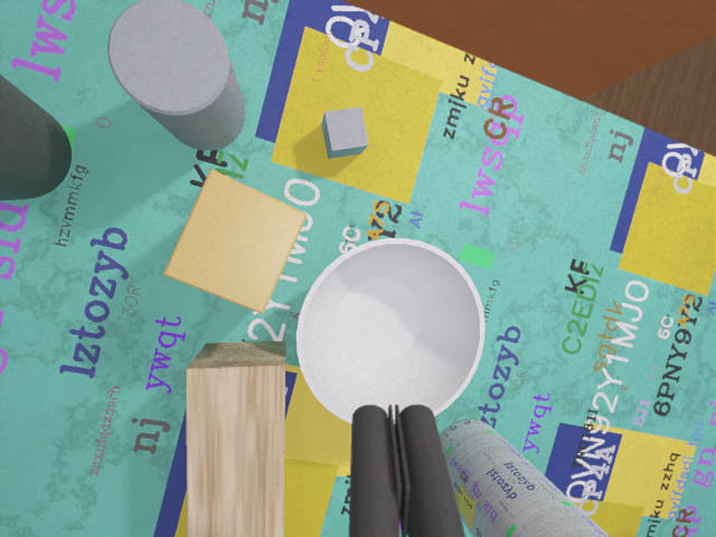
Work out how far the cylinder at column 178, row 72 is from the camera's viewpoint. In cm, please. Format: JSON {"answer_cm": 14.5}
Is the bowl at column 391, row 329 in excess of 40cm from the lens? Format: JSON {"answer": false}
Is the block at column 235, row 243 nearer to the point the photo was taken from than the can at column 506, row 489? Format: JSON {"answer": true}
what is distance of pixel column 3, row 284 to the camera
In cm, please. Format: JSON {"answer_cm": 19.3}
camera to pixel column 713, row 39 distance pls
In cm, please. Format: JSON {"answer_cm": 103.6}
Between the bowl at column 391, row 329 and the block at column 235, row 243, what's the distance? In cm, please. Format: JSON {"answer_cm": 12.0}
Next: pixel column 707, row 336 or pixel column 490, row 329, which is closer to the camera? Format: JSON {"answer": "pixel column 490, row 329"}
checking depth order, pixel column 655, row 244 or pixel column 295, row 476 nearer the camera? Format: JSON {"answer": "pixel column 295, row 476"}
